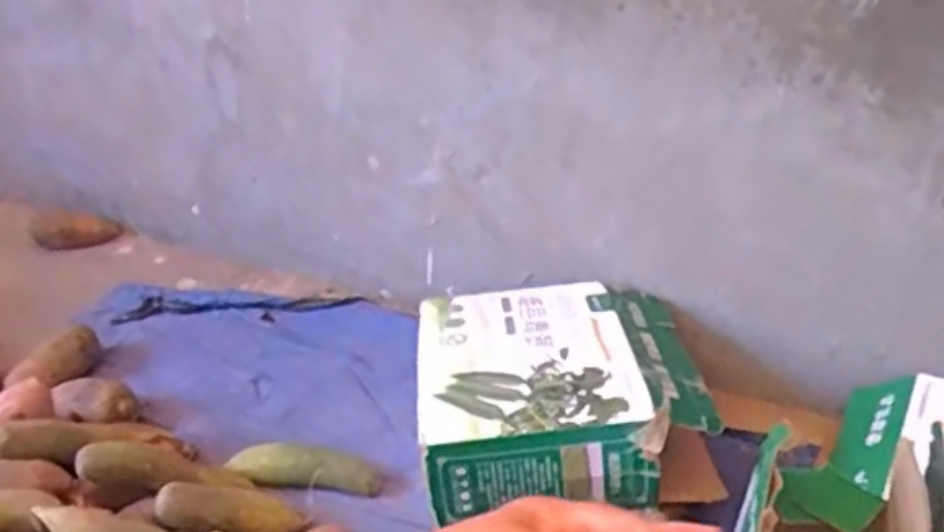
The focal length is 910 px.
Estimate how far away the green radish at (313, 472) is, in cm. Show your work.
Edge pixels: (224, 464), (383, 482)
Physical size ≈ 20.9 cm
Apparent size = √((383 − 224)² + (482 − 464)²) = 160 px
Depth = focal length × physical size / apparent size = 910 × 20.9 / 160 = 118.9 cm
